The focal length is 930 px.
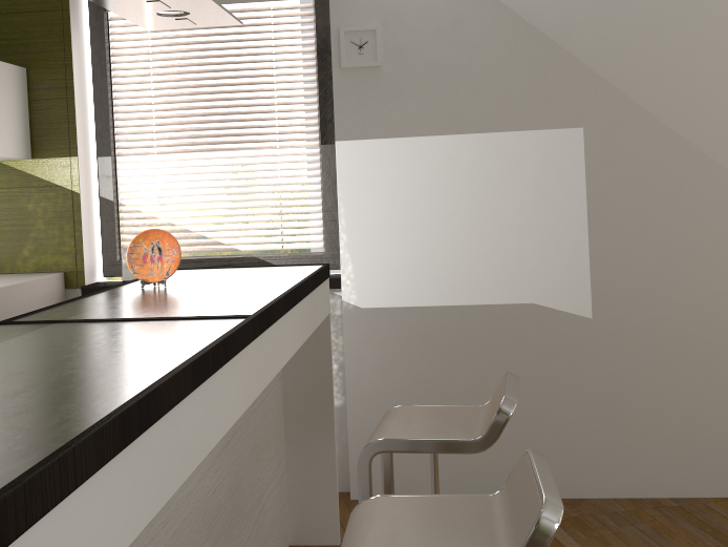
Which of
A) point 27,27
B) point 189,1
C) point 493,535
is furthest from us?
point 27,27

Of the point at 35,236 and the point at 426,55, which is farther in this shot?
the point at 35,236

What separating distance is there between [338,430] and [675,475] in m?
1.52

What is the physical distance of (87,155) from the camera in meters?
4.51

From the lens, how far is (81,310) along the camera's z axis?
2.52m

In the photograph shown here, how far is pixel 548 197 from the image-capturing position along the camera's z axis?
412 cm

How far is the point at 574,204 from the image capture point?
4.11m

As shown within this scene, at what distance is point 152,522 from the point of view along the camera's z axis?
2077mm

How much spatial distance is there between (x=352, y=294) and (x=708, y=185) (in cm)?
163

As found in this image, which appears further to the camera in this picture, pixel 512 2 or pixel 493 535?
pixel 512 2

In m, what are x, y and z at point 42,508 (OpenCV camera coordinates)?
(-0.36, 0.26, 1.04)

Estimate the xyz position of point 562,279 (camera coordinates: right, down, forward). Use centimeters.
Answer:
(88, 3, 415)

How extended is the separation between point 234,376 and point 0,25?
310 centimetres

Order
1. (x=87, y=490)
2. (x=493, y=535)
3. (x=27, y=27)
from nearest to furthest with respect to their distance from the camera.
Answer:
(x=87, y=490) < (x=493, y=535) < (x=27, y=27)

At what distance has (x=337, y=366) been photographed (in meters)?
4.38

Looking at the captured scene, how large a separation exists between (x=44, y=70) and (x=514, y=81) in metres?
2.20

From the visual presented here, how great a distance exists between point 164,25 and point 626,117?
2091 millimetres

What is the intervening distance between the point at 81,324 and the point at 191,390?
693 millimetres

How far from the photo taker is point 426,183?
4155 mm

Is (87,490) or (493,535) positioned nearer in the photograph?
(87,490)

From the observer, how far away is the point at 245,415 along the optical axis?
3.06 meters

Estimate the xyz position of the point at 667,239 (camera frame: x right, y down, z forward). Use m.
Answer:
(1.33, -0.15, 4.09)

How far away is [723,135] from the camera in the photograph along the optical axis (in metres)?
4.03
